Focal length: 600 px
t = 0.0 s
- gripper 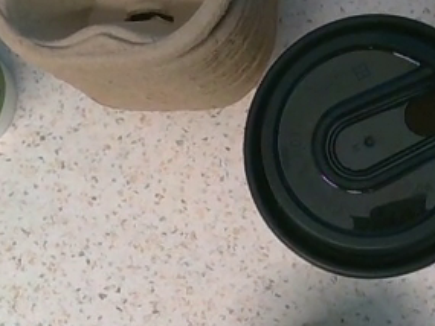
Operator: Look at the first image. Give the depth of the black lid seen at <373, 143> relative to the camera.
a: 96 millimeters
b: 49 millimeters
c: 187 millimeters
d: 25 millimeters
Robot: c
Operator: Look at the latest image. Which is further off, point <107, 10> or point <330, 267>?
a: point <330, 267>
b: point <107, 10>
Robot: b
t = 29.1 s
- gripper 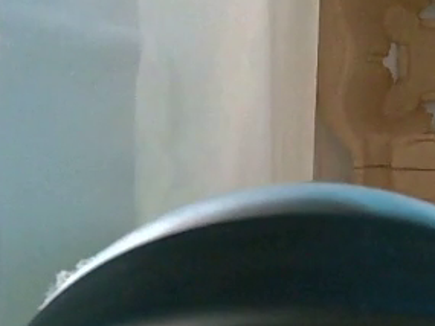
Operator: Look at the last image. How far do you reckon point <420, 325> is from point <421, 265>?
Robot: 8 millimeters.
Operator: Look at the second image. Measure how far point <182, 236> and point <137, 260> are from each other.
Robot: 5 millimeters.
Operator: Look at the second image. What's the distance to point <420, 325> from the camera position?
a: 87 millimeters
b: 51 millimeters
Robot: b
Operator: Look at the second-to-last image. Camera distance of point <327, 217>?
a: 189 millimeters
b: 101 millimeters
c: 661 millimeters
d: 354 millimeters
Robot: a
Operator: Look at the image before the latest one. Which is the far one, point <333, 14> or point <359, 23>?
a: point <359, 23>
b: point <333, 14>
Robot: b
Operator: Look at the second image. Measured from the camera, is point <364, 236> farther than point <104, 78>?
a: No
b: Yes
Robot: a
